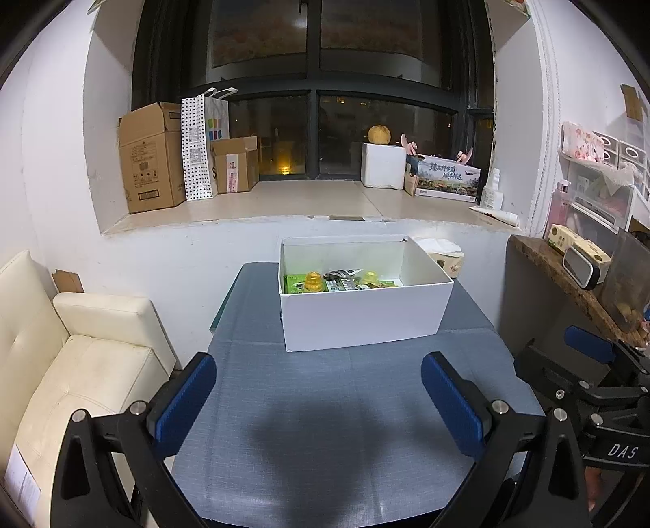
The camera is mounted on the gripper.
From where this photo was taken, how far away is the snack-filled box near <358, 321>? Round it. Spell it out.
=> thirty-nine centimetres
Relative to the camera, is the surface at <355, 137> farther off than the surface at <213, 310>?
=> yes
How much distance separates the camera from the surface at <505, 269>? Round it. Spell it out.
=> seventy-one centimetres
Say the depth of the surface at <323, 433>. Round it. Spell it out.
=> twenty-eight centimetres
Given the surface at <120, 178> and the surface at <365, 434>, return the one closer to the camera.
=> the surface at <365, 434>
Please tell me the depth of the surface at <150, 235> as seen from the camera. Round it. Spell it out.
=> sixty-one centimetres
